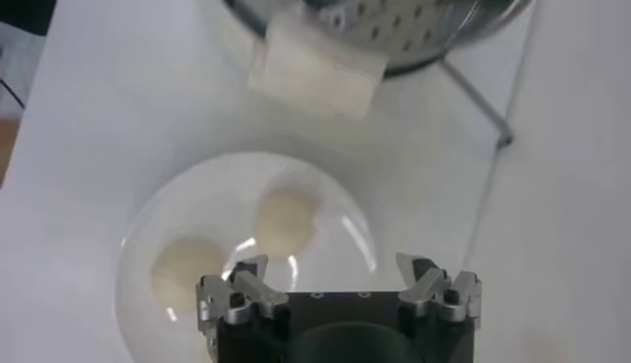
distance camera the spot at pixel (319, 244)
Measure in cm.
41.6
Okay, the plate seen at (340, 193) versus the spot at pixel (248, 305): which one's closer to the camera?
spot at pixel (248, 305)
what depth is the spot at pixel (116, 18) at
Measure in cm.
34.6
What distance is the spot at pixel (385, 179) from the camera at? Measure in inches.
17.2
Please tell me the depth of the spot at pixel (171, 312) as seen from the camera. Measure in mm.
375
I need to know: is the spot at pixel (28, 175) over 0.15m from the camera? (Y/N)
Y.
